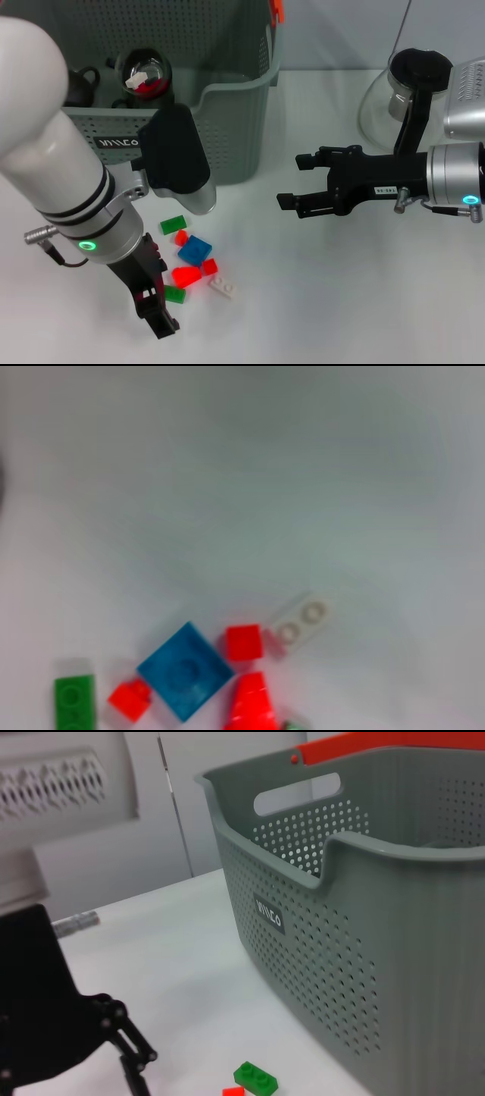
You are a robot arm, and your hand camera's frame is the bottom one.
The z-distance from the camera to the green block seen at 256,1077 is 0.341 meters.
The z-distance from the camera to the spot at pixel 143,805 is 0.761 meters.
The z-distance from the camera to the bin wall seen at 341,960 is 0.280 meters.
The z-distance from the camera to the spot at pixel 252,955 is 0.473 meters.
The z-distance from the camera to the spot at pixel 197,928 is 0.583 meters.
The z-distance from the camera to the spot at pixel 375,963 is 0.246 meters.
